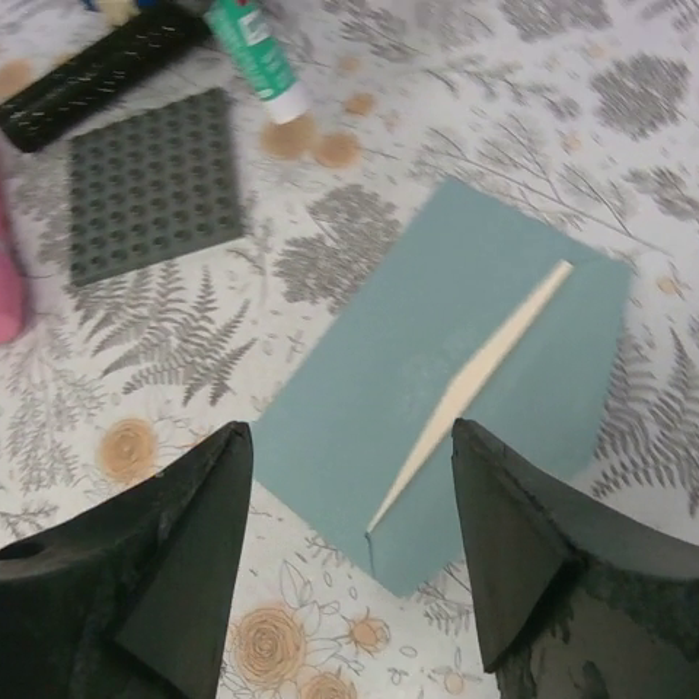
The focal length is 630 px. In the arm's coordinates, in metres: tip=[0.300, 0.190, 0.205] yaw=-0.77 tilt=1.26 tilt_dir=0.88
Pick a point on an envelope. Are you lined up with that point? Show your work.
Envelope: pixel (474, 254)
Going straight down, the gripper lands at: (447, 526)
Gap right in the picture ≈ 0.024 m
Gap up in the picture ≈ 0.157 m
Picture right, in the arm's axes = (cos(yaw), sin(yaw)) = (cos(-0.77), sin(-0.77)) = (0.718, -0.696)
Picture up, in the arm's axes = (-sin(yaw), cos(yaw)) = (0.696, 0.718)
Move = gap right · picture right + gap up · picture up = 0.024 · (0.718, -0.696) + 0.157 · (0.696, 0.718) = (0.127, 0.096) m
Target = tip + move = (0.300, 0.190) + (0.127, 0.096) = (0.427, 0.286) m
Length of the move = √(0.127² + 0.096²) = 0.159 m
Lined up (within 0.02 m)? 0.159 ≥ 0.02, so no
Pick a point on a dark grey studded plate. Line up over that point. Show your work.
Dark grey studded plate: pixel (153, 163)
Going straight down, the gripper lands at: (447, 526)
Gap right in the picture ≈ -0.194 m
Gap up in the picture ≈ 0.255 m
Picture right, in the arm's axes = (cos(yaw), sin(yaw)) = (cos(-0.77), sin(-0.77)) = (0.718, -0.696)
Picture up, in the arm's axes = (-sin(yaw), cos(yaw)) = (0.696, 0.718)
Move = gap right · picture right + gap up · picture up = -0.194 · (0.718, -0.696) + 0.255 · (0.696, 0.718) = (0.038, 0.318) m
Target = tip + move = (0.300, 0.190) + (0.038, 0.318) = (0.338, 0.508) m
Length of the move = √(0.038² + 0.318²) = 0.320 m
Lined up to begin with (within 0.02 m)? 0.320 ≥ 0.02, so no
